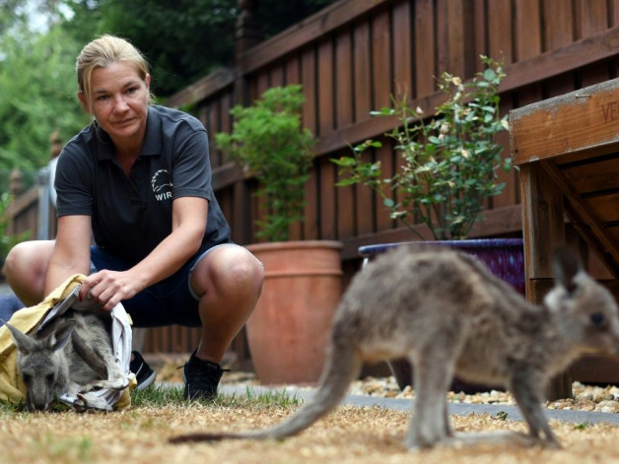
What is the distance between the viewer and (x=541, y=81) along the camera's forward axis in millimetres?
5553

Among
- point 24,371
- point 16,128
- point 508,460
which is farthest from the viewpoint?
point 16,128

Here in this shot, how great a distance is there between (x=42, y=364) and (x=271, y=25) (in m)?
6.30

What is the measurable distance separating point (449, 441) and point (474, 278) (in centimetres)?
46

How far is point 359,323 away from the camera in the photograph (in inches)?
106

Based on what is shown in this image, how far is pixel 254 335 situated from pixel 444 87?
227 centimetres

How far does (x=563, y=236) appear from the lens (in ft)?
14.5

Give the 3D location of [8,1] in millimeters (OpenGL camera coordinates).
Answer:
(-9443, 7233, -29396)

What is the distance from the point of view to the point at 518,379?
8.78ft

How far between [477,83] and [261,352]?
249 centimetres

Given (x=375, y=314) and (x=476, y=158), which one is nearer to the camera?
(x=375, y=314)

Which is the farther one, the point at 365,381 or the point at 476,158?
the point at 365,381

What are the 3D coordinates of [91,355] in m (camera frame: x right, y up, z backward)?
(-0.94, -0.53, -4.03)

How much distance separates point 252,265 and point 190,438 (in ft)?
6.41

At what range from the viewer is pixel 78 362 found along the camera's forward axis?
418 cm

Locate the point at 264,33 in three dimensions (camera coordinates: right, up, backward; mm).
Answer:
(-457, 2018, -9567)

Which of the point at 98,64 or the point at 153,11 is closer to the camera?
the point at 98,64

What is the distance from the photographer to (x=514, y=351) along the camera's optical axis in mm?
2665

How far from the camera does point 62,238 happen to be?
4.52 m

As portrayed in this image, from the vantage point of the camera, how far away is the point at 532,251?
4.36 metres

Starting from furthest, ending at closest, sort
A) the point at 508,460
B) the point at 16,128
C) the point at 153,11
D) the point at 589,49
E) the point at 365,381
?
1. the point at 16,128
2. the point at 153,11
3. the point at 365,381
4. the point at 589,49
5. the point at 508,460

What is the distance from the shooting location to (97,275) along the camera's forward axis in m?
3.91

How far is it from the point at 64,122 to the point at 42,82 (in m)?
4.25
